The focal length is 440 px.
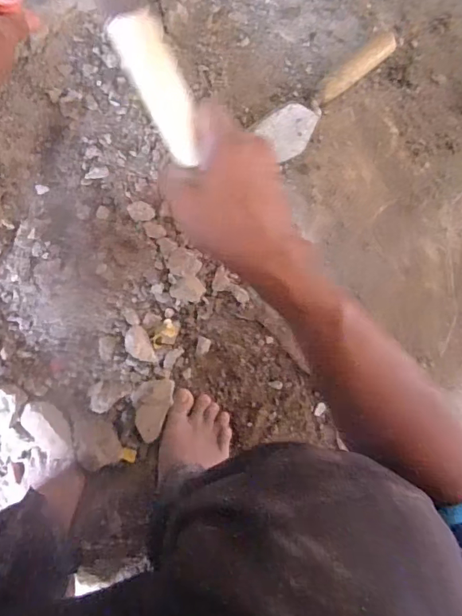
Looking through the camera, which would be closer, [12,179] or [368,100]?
[12,179]

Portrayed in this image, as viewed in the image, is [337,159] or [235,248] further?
[337,159]

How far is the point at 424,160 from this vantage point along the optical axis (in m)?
0.61

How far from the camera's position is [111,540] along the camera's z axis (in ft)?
1.90

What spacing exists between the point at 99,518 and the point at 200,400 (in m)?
0.20

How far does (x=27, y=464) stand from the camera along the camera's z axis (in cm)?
59.0

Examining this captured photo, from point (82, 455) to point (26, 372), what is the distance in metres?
0.13

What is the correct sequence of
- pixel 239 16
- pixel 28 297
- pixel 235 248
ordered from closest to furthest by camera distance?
pixel 235 248 → pixel 239 16 → pixel 28 297

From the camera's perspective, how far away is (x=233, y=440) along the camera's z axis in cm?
65.1

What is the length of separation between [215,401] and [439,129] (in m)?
0.50

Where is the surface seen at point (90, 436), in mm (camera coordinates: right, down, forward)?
(-186, 168, 583)

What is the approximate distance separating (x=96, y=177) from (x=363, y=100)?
1.212 feet

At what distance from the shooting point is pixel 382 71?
0.58 metres

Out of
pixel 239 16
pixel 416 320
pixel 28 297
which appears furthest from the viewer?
pixel 416 320

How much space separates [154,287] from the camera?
1.885 ft

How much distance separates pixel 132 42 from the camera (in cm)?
25.5

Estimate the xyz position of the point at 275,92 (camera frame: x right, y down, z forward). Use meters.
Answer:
(0.058, -0.284, 0.561)

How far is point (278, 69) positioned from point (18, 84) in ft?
1.05

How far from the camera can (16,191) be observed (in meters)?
0.52

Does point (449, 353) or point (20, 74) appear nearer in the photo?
point (20, 74)

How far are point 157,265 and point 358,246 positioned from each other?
0.28 meters

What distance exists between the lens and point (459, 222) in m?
0.64

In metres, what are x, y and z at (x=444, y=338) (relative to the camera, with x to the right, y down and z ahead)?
(0.304, 0.041, 0.649)
